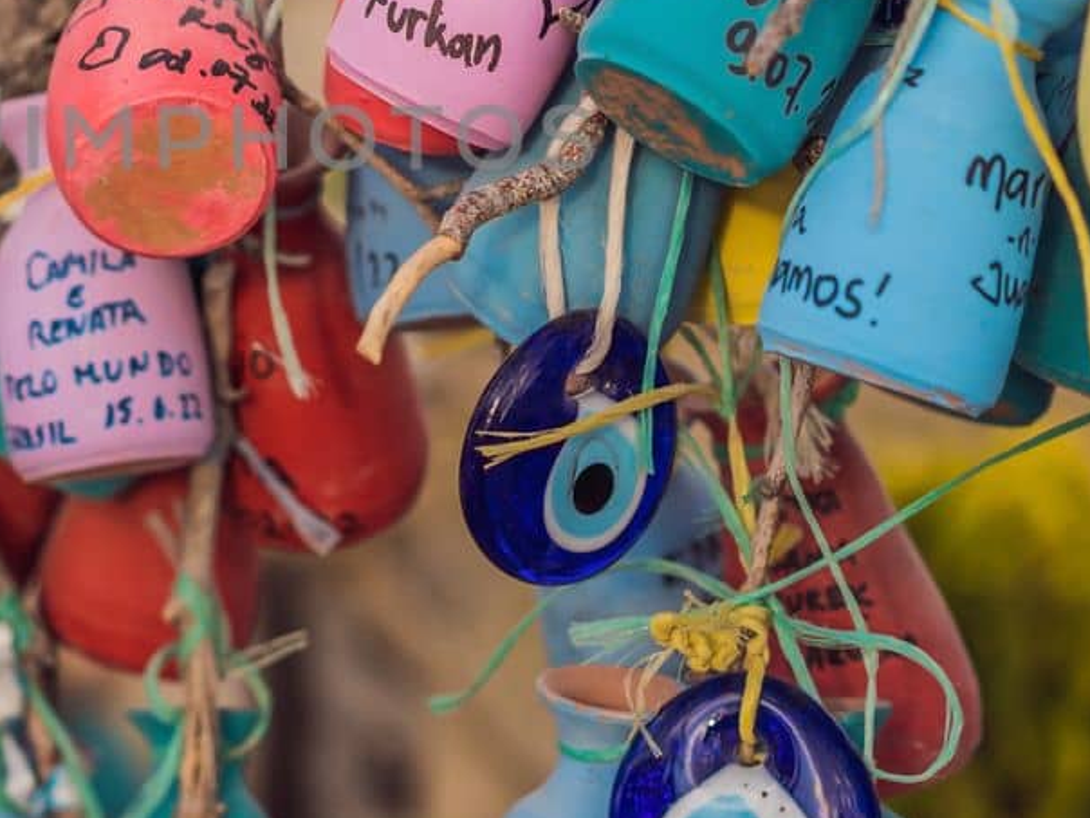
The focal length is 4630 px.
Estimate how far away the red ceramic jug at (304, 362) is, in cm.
81.8
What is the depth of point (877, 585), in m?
0.776
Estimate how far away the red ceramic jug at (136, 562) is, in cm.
84.1
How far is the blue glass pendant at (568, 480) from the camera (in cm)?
73.4
